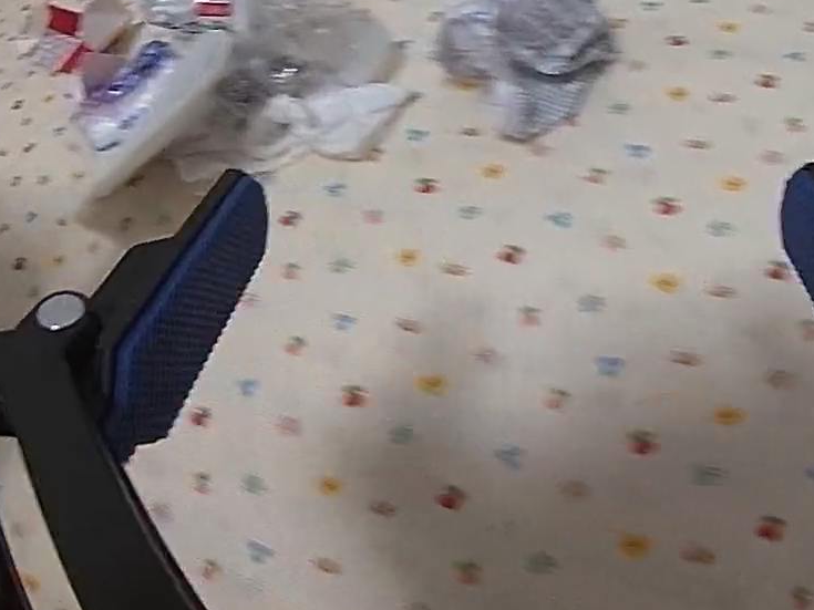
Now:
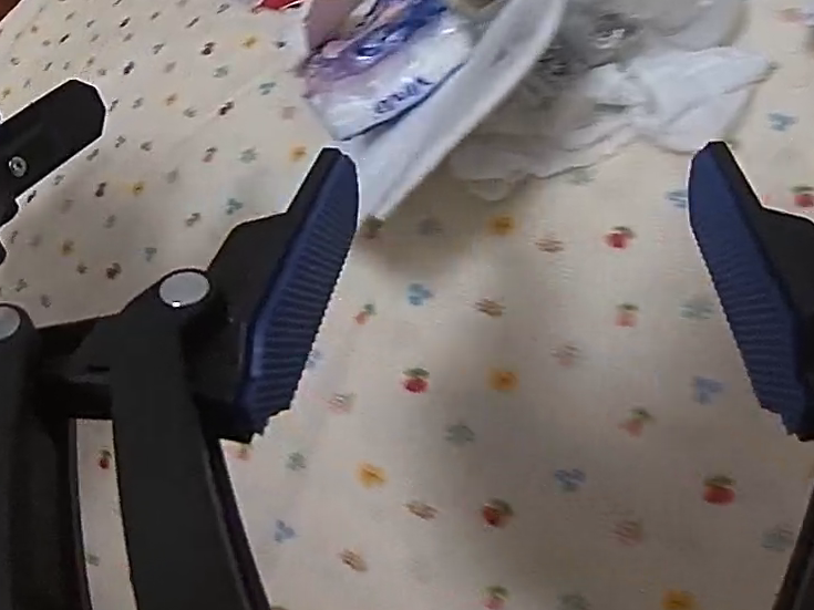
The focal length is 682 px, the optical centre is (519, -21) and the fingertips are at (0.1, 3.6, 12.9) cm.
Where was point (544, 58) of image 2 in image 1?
[225, 87]
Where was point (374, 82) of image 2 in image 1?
[120, 108]
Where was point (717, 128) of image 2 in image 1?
[358, 138]
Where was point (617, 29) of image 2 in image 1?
[288, 68]
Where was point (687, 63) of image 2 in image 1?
[346, 94]
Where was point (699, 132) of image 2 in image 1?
[344, 140]
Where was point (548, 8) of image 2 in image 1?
[219, 48]
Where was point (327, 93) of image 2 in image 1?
[90, 119]
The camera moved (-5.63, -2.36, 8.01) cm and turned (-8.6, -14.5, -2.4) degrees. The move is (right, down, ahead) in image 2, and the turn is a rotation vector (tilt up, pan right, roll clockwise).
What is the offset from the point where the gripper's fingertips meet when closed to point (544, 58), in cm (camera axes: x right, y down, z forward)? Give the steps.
Same point in image 1: (225, 87)
Lens distortion: too large to triangulate
Estimated depth ≈ 20.9 cm
Right of the camera = (x - centre x) · depth / focal length = (544 - 519) · 20.9 / 682 = 0.8 cm
Down from the camera = (y - centre y) · depth / focal length = (58 - (-21)) · 20.9 / 682 = 2.4 cm
Offset = (right, down, depth) - fingertips = (0.8, 2.4, 20.9) - (0.1, 3.6, 12.9) = (0.7, -1.2, 8.0) cm
Between the fingers? no
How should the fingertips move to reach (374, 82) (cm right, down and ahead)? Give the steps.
Same point in image 1: (120, 108)
Lens distortion: too large to triangulate
Estimated depth ≈ 20.6 cm
Right of the camera = (x - centre x) · depth / focal length = (374 - 519) · 20.6 / 682 = -4.4 cm
Down from the camera = (y - centre y) · depth / focal length = (82 - (-21)) · 20.6 / 682 = 3.1 cm
Offset = (right, down, depth) - fingertips = (-4.4, 3.1, 20.6) - (0.1, 3.6, 12.9) = (-4.5, -0.5, 7.7) cm
Between the fingers? no
